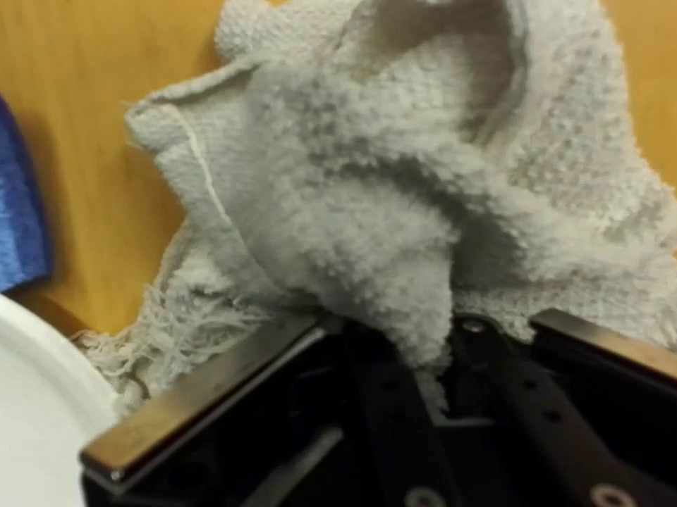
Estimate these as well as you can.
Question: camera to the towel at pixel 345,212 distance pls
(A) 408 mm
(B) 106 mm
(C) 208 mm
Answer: (B) 106 mm

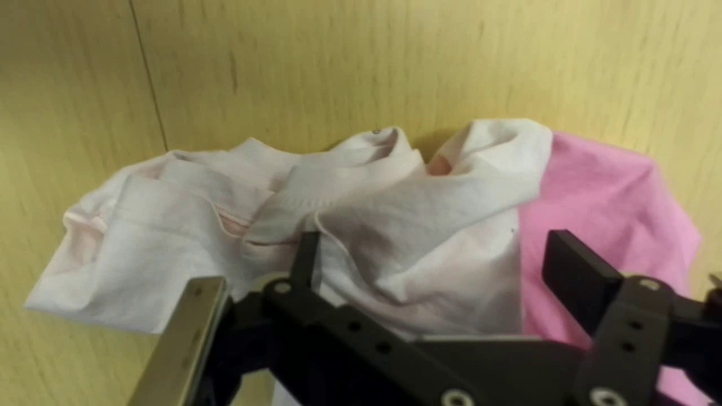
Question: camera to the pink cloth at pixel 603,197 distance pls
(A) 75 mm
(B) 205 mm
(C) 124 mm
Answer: (B) 205 mm

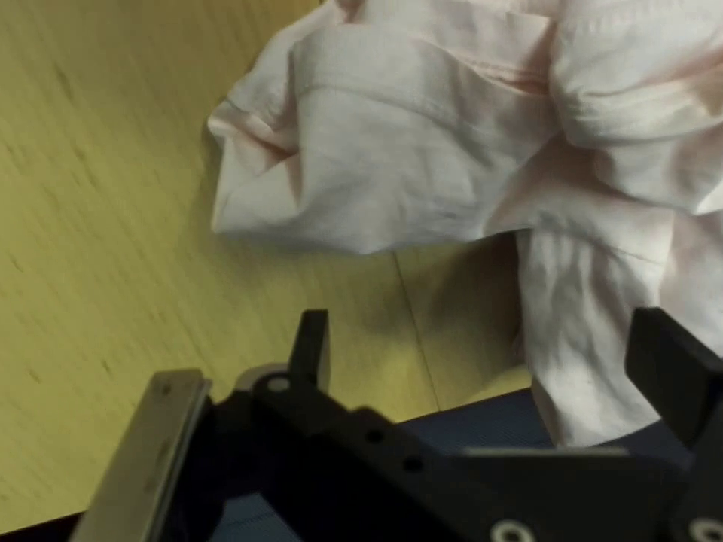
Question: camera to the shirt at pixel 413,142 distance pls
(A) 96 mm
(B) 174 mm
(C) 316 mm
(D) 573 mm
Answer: (B) 174 mm

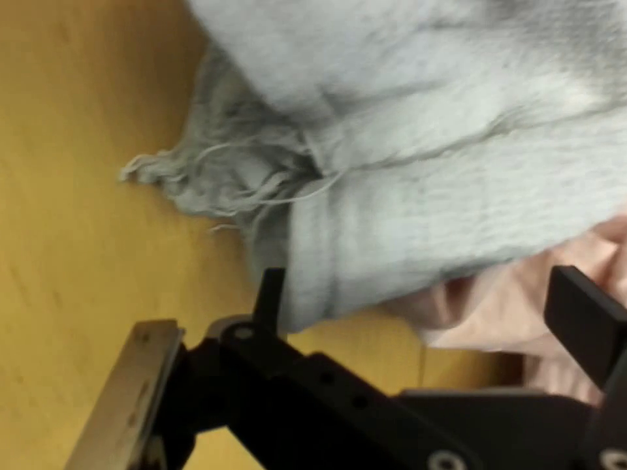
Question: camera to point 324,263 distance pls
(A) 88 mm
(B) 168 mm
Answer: (B) 168 mm

